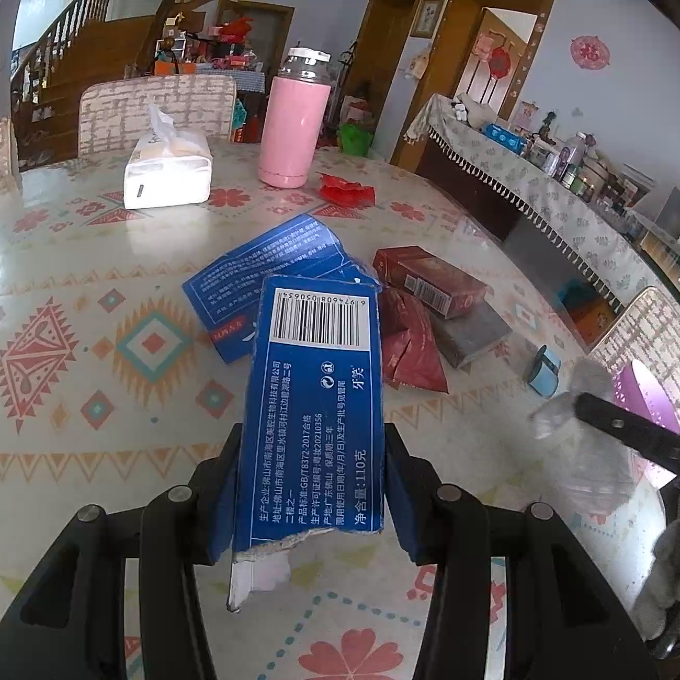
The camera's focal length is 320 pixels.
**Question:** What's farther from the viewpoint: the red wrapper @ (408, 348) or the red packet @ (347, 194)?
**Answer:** The red packet.

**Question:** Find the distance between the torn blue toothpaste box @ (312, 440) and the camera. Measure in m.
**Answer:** 0.097 m.

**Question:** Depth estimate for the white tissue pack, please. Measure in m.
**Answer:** 0.259 m.

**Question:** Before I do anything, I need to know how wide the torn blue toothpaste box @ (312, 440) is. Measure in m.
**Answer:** 0.045 m.

